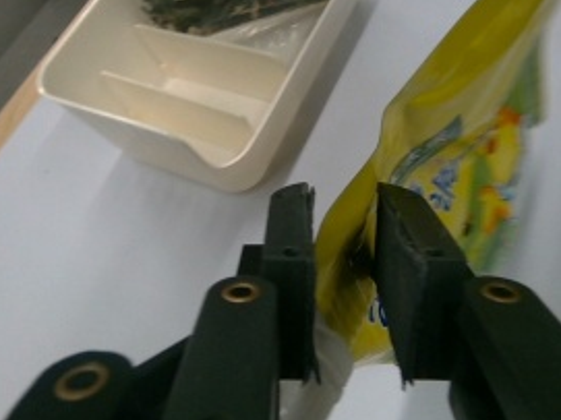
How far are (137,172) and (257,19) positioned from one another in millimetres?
154

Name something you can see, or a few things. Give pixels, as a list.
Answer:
- packet (468,135)

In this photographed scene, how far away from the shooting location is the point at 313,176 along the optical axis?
315 mm

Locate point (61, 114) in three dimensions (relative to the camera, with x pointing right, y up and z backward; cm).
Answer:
(-19.4, 8.5, -40.2)

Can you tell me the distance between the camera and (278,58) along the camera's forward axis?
29.3cm

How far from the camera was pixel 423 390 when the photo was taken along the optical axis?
24.4cm

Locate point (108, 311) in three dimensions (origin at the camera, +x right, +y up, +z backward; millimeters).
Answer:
(-116, -69, -311)

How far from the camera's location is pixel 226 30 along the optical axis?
1.157ft

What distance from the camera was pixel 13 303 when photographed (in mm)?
332

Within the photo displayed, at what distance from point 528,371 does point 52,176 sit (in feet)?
1.278

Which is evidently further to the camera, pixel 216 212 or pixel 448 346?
pixel 216 212

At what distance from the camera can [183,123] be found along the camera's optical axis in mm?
323

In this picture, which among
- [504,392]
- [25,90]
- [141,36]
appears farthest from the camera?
[25,90]

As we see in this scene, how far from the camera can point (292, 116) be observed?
328mm

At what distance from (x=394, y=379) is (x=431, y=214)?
188 millimetres

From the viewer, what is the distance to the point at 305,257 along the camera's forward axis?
7.7cm

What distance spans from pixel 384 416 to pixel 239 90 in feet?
0.806

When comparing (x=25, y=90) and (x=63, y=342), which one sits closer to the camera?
(x=63, y=342)
